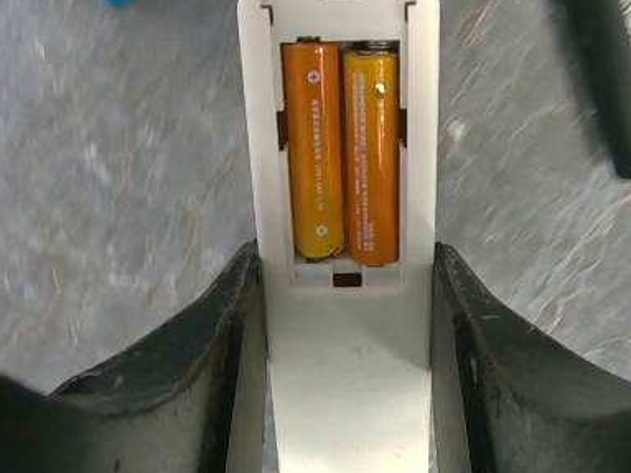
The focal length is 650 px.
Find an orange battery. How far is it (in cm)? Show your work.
Location: (312, 61)
Opposite edges: (309, 41), (320, 257)
Size in the image = √((320 − 309)² + (257 − 41)²) = 216 px
Actual size ≈ 4.3 cm
Distance from the camera = focal length × actual size ÷ size in the image = 650 × 4.3 ÷ 216 = 12.9 cm
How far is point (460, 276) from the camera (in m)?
0.12
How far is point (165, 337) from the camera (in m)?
0.09
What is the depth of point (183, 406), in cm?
6.6
